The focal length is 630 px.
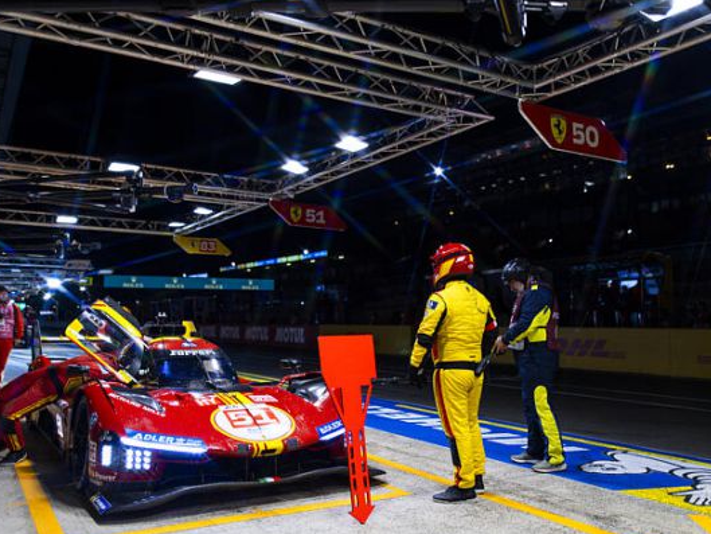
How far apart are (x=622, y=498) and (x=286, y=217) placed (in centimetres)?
1596

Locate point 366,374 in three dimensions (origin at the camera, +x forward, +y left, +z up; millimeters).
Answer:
(4775, -81, -817)

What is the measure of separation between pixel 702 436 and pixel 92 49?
38.2ft

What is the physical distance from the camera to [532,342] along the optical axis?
6.09 m

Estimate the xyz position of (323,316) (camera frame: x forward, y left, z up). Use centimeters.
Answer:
(3706, 190, -293)

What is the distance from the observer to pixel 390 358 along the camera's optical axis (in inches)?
945

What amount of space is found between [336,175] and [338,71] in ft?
22.9

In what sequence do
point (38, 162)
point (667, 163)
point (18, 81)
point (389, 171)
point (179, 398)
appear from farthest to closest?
point (389, 171) > point (667, 163) > point (38, 162) > point (18, 81) > point (179, 398)

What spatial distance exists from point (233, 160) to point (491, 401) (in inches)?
466

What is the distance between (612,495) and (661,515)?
57cm

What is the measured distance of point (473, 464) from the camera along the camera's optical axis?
4927 millimetres

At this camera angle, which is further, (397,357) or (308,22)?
(397,357)

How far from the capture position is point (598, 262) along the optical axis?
1002 inches

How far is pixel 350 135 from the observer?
17454 mm

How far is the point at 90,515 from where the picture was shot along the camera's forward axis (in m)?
4.49

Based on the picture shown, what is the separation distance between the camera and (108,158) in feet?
60.0

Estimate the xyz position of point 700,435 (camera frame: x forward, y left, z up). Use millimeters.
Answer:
(8122, -4454, -2168)

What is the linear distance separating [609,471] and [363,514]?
9.24ft

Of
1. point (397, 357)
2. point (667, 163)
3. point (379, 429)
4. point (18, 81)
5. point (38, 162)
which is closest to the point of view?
point (379, 429)

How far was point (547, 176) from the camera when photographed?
35018 mm

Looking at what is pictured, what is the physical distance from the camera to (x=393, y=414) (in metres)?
9.69

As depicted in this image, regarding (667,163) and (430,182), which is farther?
(430,182)

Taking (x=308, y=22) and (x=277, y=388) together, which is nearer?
(x=277, y=388)
